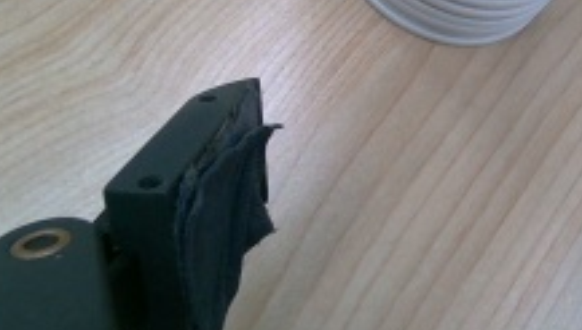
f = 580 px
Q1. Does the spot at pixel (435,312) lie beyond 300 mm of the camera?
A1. Nope.

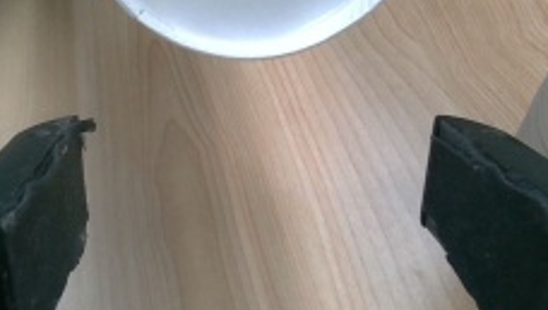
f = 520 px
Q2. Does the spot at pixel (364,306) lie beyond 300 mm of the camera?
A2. Nope.

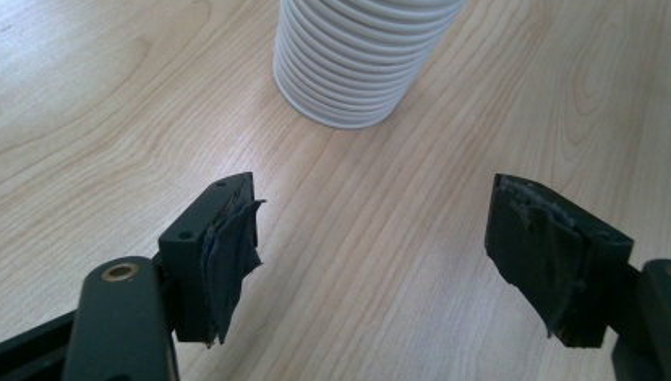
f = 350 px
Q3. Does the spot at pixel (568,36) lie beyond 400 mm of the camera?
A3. Nope.

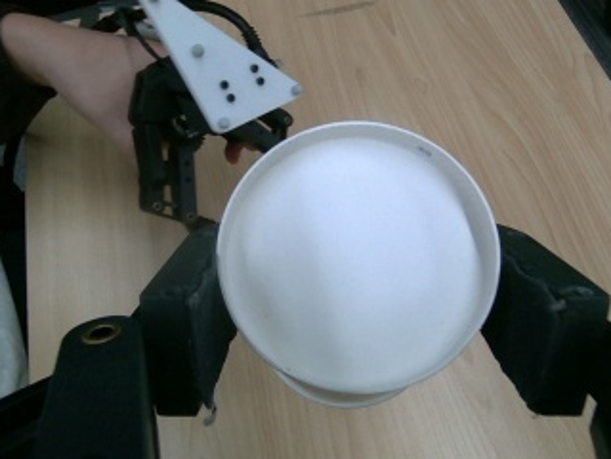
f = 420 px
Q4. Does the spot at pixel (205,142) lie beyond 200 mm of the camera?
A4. Yep.

